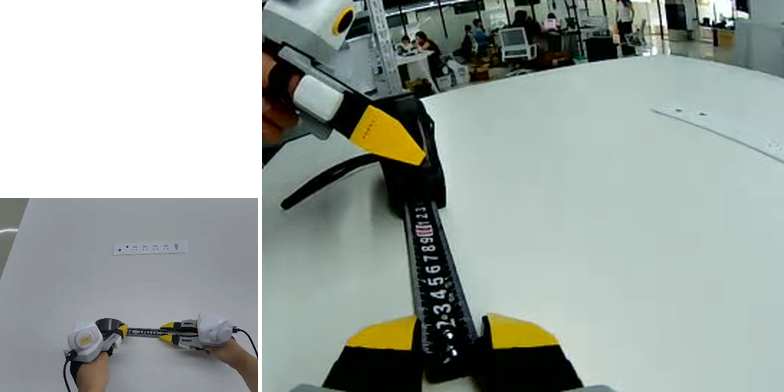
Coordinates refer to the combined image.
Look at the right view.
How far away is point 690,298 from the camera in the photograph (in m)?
0.128

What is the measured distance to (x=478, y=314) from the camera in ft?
0.445

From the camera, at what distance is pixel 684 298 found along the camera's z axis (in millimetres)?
129

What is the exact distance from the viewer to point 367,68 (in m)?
1.073

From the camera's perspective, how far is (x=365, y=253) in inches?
7.12

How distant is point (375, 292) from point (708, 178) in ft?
0.827

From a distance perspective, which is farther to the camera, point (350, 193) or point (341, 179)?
point (341, 179)

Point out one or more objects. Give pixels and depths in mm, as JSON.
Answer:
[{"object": "numbered blade", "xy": [432, 278], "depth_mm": 138}, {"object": "case", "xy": [416, 179], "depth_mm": 203}]

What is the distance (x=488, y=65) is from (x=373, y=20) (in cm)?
433.8

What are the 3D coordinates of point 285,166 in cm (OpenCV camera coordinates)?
(-36.8, -4.1, 37.0)

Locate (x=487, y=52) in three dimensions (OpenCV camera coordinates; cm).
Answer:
(-56.4, -256.3, 502.2)

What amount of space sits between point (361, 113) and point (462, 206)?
0.098 meters

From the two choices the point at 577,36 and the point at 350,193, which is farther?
the point at 577,36

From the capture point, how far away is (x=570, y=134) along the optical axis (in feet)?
1.059

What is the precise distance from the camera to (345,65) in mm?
1029

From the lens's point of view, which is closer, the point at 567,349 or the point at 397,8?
the point at 567,349

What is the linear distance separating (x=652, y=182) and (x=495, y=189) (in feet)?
0.407

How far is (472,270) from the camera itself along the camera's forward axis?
0.538 feet
